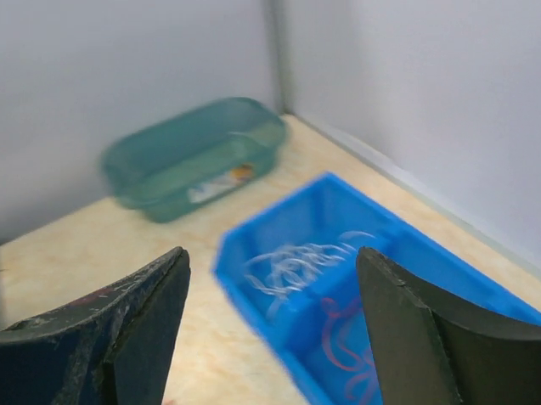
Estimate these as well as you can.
Is the blue plastic three-compartment bin @ <285, 272> within a radius of 1 m around the gripper fingertips?
Yep
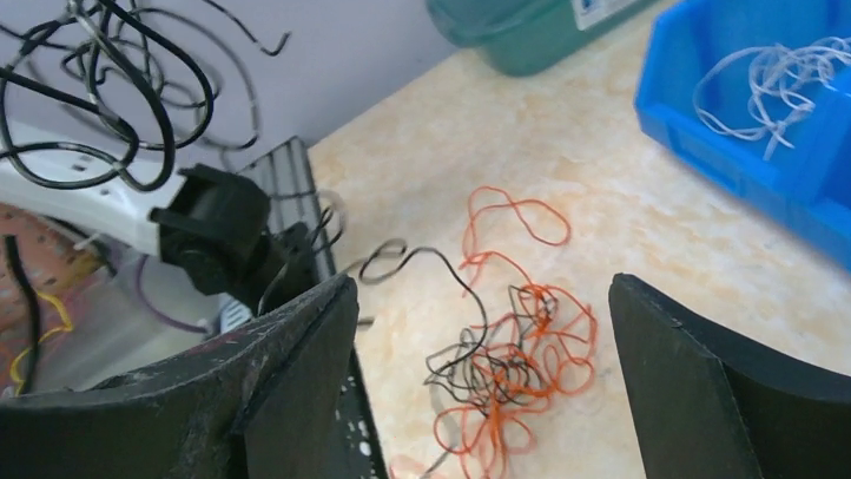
Is the blue plastic three-compartment bin @ <844, 186> within a radius of 0.12 m around the gripper fingertips?
Nope
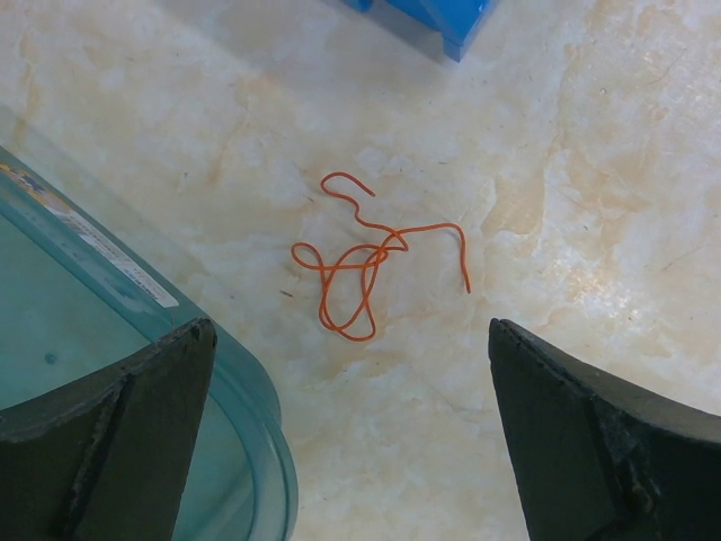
Is the blue plastic three-compartment bin @ <2, 278> within a radius of 0.6 m around the gripper fingertips?
Yep
